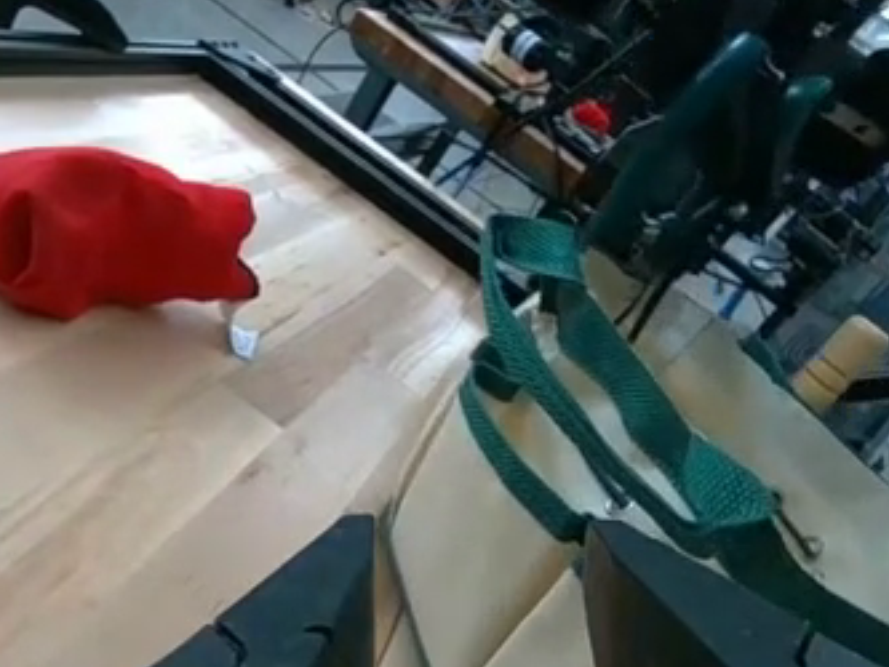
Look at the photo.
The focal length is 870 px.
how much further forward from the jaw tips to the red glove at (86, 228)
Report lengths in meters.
about 0.255 m
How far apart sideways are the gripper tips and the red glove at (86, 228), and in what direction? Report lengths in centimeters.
left 13.8 cm
